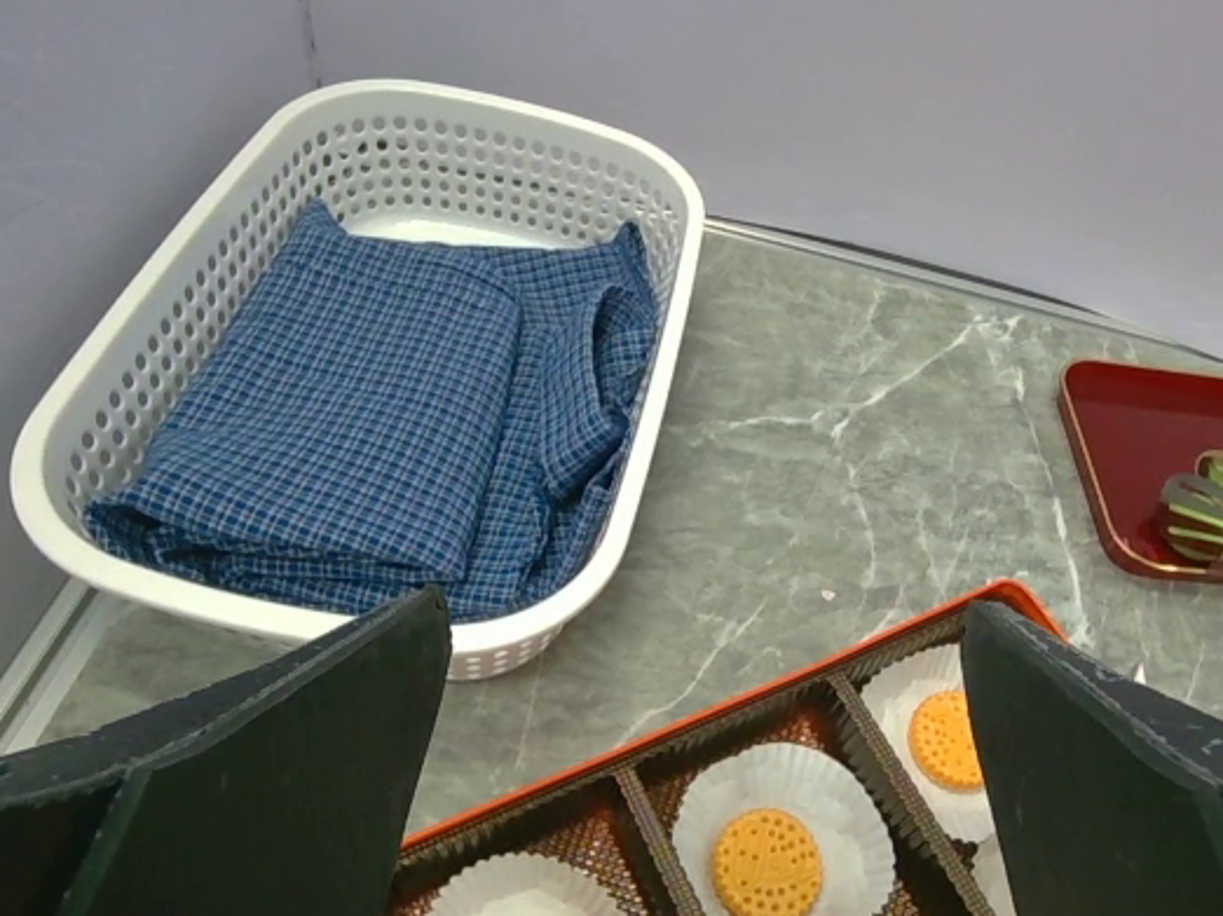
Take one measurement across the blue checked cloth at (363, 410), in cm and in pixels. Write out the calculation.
Physical size ≈ 20.4 cm
Opposite edges: (184, 398), (628, 428)
Apparent size = √((628 - 184)² + (428 - 398)²) = 445 px
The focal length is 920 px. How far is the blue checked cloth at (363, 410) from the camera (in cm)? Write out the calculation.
Distance = focal length × physical size / apparent size = 920 × 20.4 / 445 = 42.2 cm
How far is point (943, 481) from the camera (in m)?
0.55
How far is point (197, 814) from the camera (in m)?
0.08
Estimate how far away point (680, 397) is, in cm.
54.9
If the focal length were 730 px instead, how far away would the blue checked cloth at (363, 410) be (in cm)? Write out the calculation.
Distance = focal length × physical size / apparent size = 730 × 20.4 / 445 = 33.5 cm
